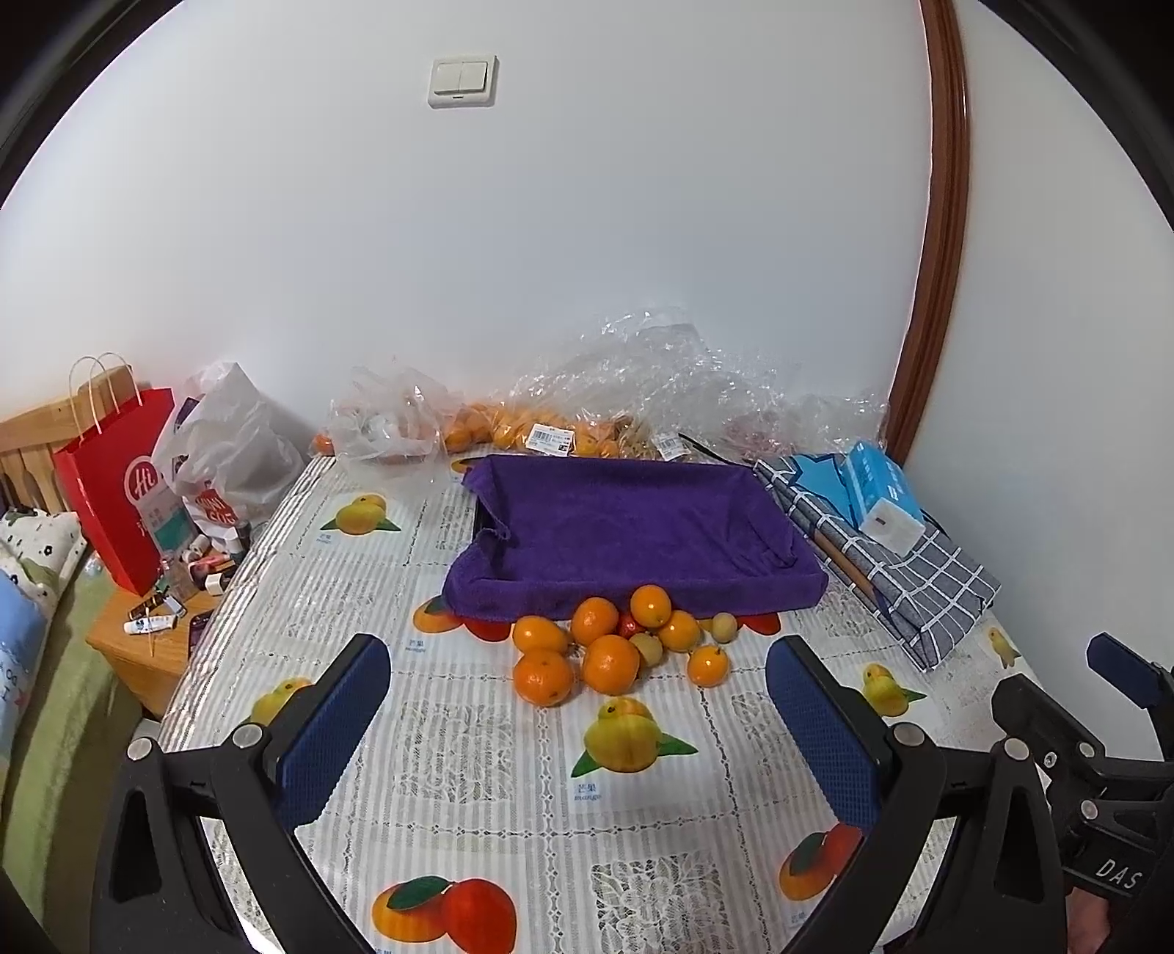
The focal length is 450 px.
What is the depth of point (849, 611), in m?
0.40
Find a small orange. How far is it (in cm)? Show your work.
Position in the image: (613, 660)
Endpoints: (585, 655), (637, 674)
Size in pixels = √((637 - 585)² + (674 - 655)²) = 55 px
Actual size ≈ 3.9 cm
Distance = focal length · actual size / size in pixels = 450 · 3.9 / 55 = 31.9 cm
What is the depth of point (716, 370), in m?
0.63
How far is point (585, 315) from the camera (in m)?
0.60
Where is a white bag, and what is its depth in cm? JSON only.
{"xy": [226, 459], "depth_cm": 47.6}
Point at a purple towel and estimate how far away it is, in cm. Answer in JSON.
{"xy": [569, 531], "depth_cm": 46.0}
